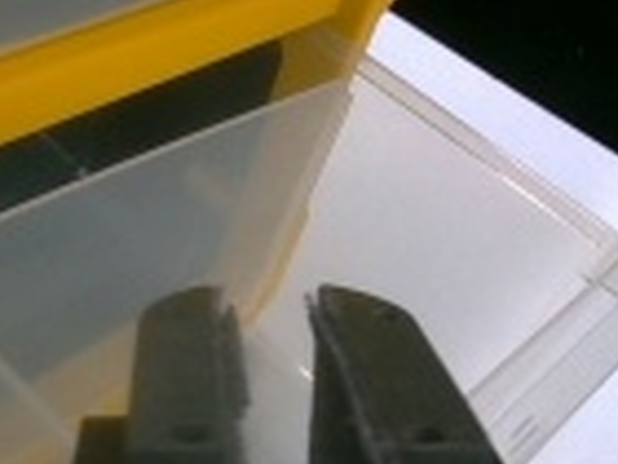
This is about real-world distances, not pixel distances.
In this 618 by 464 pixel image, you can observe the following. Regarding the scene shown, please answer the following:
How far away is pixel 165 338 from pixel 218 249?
11.1 cm

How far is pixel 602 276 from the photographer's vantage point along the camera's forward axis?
0.596ft

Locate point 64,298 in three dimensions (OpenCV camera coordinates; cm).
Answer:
(-4.5, 1.2, 17.2)

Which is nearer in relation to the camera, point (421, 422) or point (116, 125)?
point (421, 422)

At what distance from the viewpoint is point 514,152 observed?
16.54 inches

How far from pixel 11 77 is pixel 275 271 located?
0.11 meters

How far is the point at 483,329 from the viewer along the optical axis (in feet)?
0.69

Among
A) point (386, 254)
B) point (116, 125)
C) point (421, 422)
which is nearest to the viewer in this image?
point (421, 422)

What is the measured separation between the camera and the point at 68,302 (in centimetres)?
17.5

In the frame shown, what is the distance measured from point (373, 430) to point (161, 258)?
11.5 centimetres

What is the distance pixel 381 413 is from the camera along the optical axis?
0.09 meters

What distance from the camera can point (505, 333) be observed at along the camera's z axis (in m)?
0.21

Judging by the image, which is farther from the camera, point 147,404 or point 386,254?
point 386,254

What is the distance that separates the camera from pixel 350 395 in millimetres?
90

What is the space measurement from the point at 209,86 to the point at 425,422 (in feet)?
0.41

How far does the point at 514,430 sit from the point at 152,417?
2.91 inches

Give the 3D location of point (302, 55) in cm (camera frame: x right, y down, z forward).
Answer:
(-0.2, -3.8, 21.3)

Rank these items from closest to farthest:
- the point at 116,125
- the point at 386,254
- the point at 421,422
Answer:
1. the point at 421,422
2. the point at 116,125
3. the point at 386,254

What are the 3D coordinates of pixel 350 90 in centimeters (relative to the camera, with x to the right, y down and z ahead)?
(0.8, -3.0, 21.2)

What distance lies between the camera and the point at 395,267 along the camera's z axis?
220mm

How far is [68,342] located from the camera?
0.601 ft

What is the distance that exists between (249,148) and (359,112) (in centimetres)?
3.2
